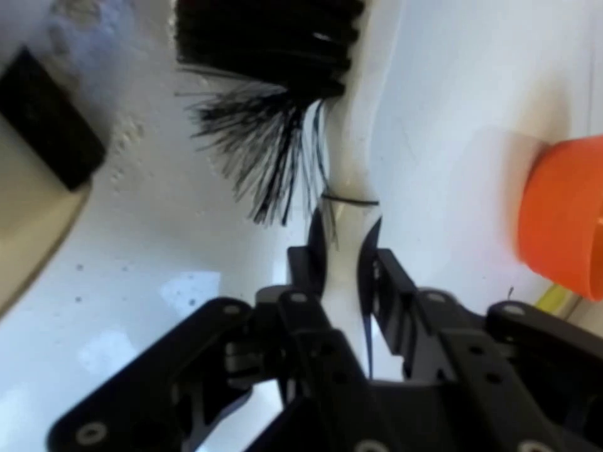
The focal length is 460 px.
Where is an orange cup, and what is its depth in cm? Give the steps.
Location: (564, 214)
Endpoints: (559, 284), (599, 135)
Span in the image = √((599 - 559)² + (284 - 135)²) = 154 px
Real span ≈ 10.2 cm
Distance from the camera = focal length × real span / span in the image = 460 × 10.2 / 154 = 30.5 cm
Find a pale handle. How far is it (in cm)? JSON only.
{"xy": [354, 144], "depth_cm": 14.7}
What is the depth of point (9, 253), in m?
0.126
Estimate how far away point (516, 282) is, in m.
0.352
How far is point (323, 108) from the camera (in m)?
0.154
